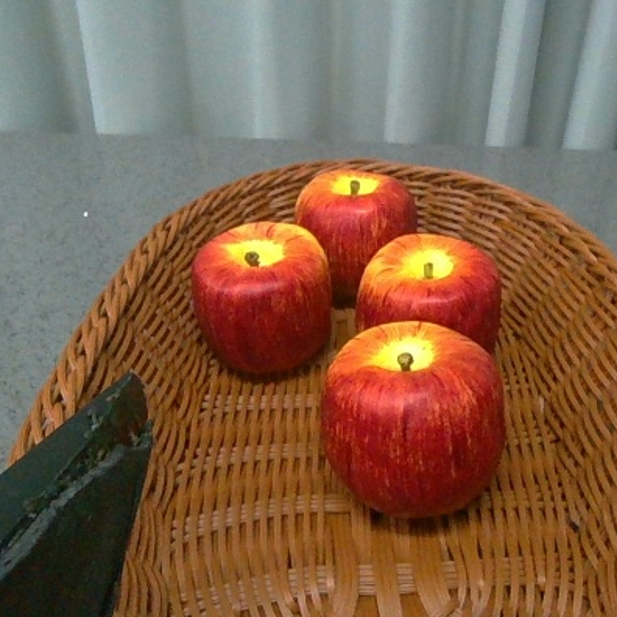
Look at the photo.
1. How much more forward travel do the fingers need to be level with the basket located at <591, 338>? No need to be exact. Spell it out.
fifteen centimetres
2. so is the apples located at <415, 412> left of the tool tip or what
no
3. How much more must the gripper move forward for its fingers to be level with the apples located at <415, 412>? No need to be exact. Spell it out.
eight centimetres
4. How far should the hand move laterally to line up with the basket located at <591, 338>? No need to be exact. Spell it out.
right by eleven centimetres
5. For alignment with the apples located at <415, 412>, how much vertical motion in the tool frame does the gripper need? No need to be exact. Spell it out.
down by eight centimetres
